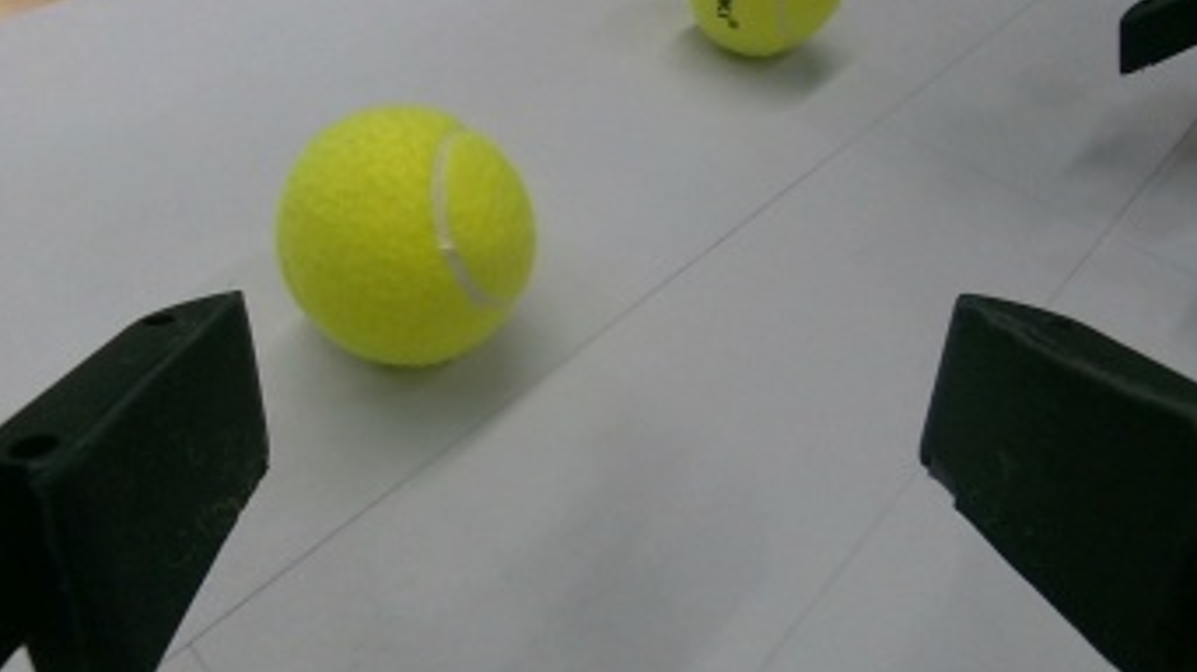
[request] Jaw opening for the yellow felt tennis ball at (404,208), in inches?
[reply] 2.5
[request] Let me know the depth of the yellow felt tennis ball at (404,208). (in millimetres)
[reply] 169
